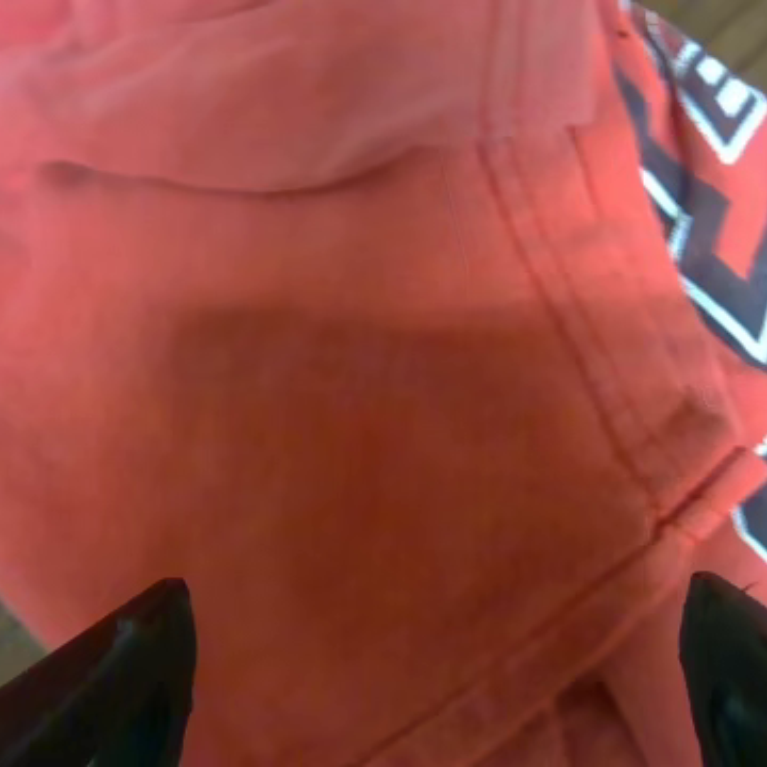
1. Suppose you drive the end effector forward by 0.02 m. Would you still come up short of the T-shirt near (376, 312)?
yes
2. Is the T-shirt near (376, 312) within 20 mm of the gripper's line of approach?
no
